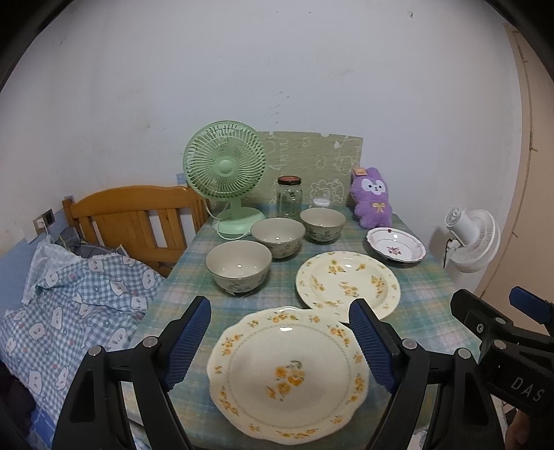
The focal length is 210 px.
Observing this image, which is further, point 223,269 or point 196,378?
point 223,269

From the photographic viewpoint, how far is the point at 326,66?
0.512 metres

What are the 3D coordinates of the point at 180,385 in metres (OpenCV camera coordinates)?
(-0.142, 0.207, 0.231)

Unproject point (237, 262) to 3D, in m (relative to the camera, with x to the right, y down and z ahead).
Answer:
(-0.085, 0.042, 0.428)

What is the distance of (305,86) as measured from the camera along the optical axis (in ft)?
1.828

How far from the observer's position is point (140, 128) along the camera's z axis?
613 millimetres

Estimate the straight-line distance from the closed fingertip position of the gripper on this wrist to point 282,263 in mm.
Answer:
363

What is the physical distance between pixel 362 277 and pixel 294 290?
0.148 m

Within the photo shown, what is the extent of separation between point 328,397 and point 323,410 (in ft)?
0.069

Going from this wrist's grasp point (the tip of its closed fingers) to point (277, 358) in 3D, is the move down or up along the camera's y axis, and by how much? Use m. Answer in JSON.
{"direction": "down", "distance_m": 0.135}

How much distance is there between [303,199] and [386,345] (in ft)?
2.380

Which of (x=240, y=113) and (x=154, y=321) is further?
(x=240, y=113)

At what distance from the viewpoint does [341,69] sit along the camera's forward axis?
1.683ft

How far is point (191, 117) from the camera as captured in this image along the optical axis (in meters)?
0.610

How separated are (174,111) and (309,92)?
1.558 ft

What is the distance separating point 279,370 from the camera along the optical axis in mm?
261

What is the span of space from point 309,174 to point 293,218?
18.8 centimetres

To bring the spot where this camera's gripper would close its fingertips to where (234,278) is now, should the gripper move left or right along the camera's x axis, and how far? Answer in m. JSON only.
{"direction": "left", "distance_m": 0.073}

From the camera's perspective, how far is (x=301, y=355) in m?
0.280

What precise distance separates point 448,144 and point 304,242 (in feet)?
2.461

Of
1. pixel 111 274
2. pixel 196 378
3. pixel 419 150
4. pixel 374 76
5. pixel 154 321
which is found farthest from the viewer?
pixel 111 274

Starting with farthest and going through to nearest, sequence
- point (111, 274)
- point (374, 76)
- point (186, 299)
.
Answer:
point (111, 274) → point (374, 76) → point (186, 299)

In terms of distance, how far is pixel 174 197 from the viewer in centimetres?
73.5

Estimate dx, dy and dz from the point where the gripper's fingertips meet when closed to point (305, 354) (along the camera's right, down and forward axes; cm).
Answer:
(3.9, 13.2, 15.0)

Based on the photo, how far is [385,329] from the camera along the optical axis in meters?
0.082

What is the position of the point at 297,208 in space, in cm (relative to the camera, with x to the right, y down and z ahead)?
(5.6, -10.1, 64.2)
